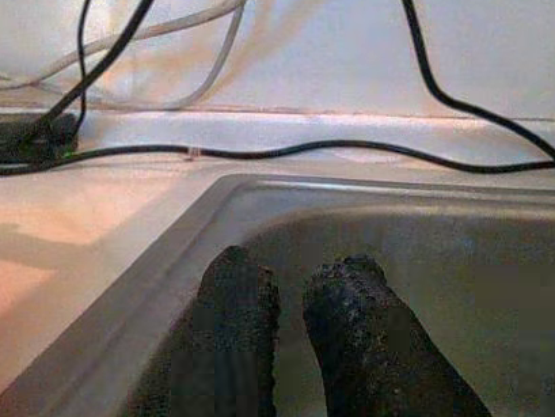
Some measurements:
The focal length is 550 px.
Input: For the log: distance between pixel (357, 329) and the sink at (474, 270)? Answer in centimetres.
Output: roughly 29.4 centimetres
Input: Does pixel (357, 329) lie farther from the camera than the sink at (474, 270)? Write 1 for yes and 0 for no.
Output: 0
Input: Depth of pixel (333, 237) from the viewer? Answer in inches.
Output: roughly 13.3 inches
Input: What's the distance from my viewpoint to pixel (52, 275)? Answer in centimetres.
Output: roughly 24.5 centimetres
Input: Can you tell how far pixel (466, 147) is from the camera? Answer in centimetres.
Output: roughly 40.8 centimetres
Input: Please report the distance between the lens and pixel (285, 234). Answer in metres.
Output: roughly 0.321 metres
